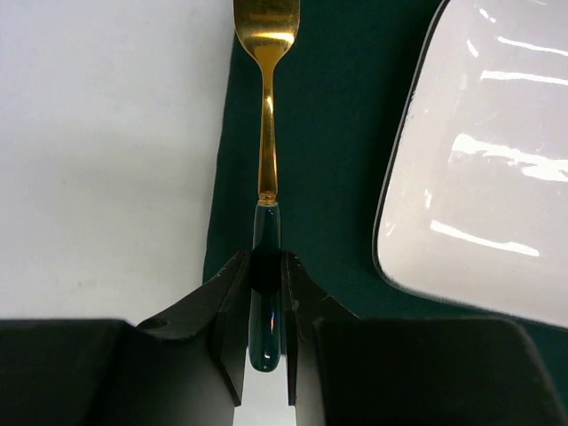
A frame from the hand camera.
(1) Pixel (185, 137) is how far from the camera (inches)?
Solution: 8.4
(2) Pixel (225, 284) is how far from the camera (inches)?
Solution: 4.0
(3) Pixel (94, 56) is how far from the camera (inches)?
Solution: 8.3
